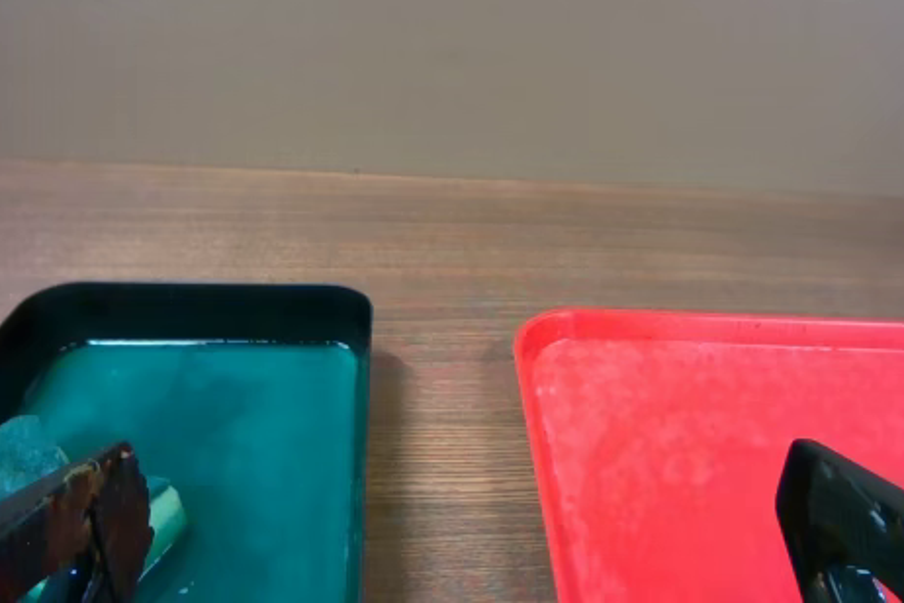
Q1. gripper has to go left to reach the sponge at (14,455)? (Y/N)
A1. Y

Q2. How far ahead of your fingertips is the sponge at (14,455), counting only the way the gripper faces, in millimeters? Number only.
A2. 124

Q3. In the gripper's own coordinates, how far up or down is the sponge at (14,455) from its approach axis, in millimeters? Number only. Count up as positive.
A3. -116

